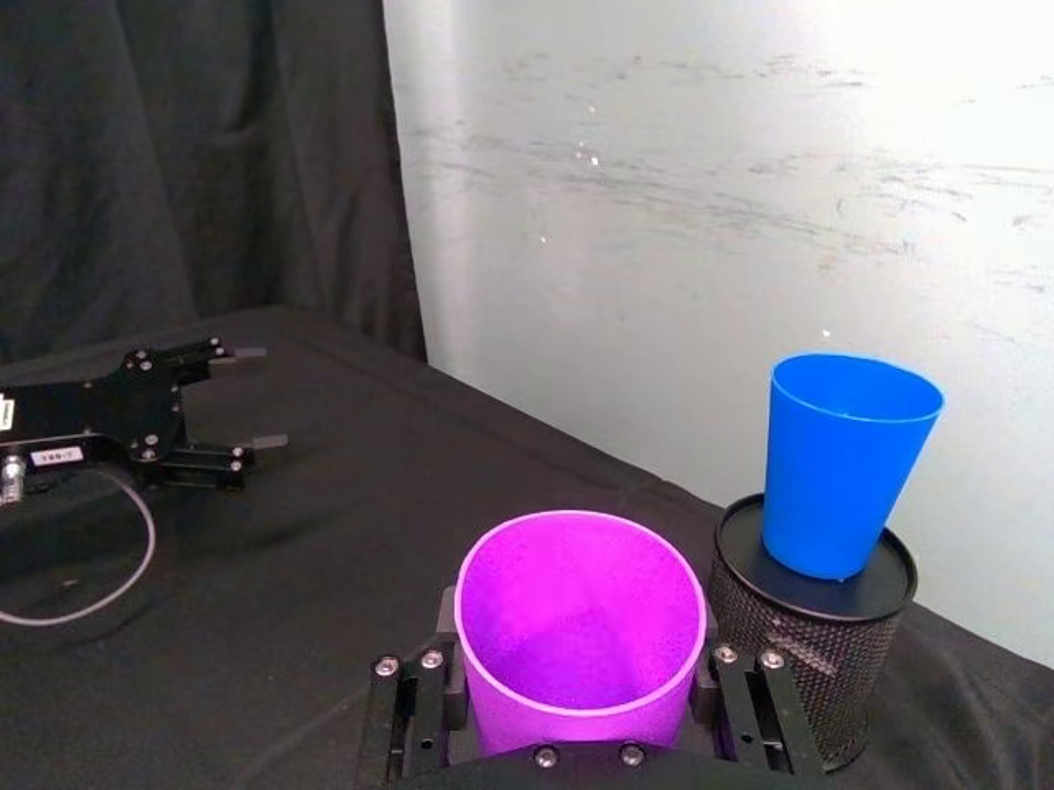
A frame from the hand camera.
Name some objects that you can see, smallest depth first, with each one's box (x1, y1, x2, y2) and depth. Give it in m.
- blue plastic cup: [763, 354, 944, 579]; 0.235 m
- black mesh container: [708, 495, 917, 770]; 0.255 m

